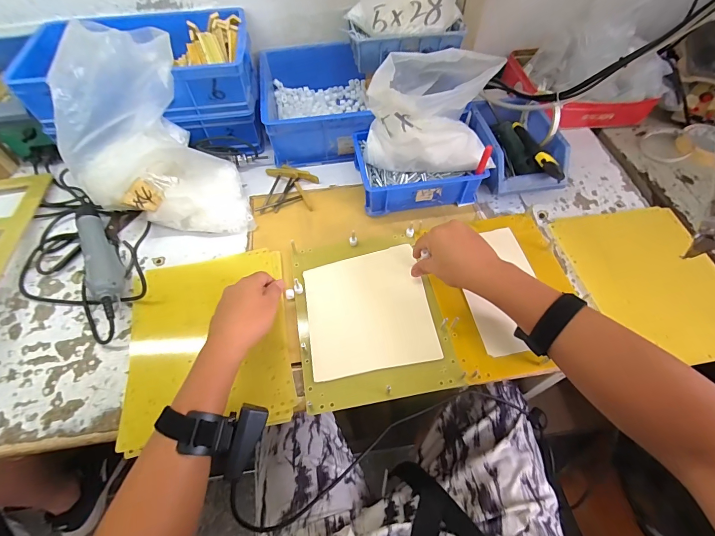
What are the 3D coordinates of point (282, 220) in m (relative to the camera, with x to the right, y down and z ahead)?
(-0.123, -0.078, 0.581)

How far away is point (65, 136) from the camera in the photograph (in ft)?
1.618

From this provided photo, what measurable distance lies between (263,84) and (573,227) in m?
0.579

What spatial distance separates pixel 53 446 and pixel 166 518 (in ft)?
0.704

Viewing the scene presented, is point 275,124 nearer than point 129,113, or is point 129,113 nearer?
point 129,113

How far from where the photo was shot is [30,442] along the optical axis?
1.313 ft

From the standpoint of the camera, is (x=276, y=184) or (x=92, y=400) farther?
(x=276, y=184)

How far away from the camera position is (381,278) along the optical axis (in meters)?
0.519

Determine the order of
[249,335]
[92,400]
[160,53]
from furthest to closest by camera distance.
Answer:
[160,53] → [92,400] → [249,335]

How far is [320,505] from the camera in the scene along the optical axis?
467 mm

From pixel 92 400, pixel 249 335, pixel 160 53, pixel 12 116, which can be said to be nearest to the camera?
pixel 249 335

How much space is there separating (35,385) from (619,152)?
99.0cm

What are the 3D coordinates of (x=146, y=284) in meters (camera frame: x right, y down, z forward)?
(-0.295, 0.024, 0.494)

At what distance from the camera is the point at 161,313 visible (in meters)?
0.479

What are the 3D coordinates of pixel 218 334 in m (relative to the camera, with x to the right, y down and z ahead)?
(-0.148, 0.071, 0.376)

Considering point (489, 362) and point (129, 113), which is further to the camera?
point (129, 113)

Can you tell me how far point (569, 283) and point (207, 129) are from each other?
639mm

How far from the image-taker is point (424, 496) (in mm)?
474

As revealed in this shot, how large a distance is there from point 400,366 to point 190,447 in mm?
246

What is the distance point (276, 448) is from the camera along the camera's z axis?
1.728ft

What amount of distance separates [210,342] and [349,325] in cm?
18.1

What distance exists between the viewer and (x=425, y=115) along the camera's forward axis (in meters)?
0.542

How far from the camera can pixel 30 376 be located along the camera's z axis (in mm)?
444
